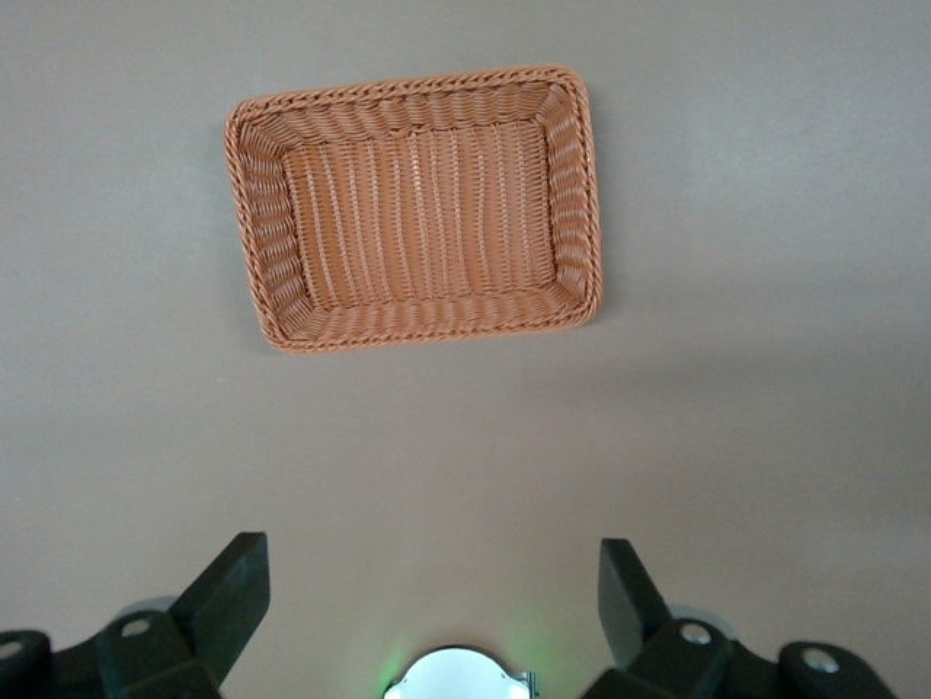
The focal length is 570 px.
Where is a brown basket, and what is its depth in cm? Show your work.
Pixel: (412, 210)
Endpoints: (242, 229), (595, 192)
Apparent size = √((595 − 242)² + (229 − 192)²) = 355 px
Real size ≈ 34.2 cm
Depth = focal length × real size / apparent size = 570 × 34.2 / 355 = 54.9 cm
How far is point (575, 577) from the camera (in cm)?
69.6
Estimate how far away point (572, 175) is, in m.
0.550
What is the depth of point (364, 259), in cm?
60.6
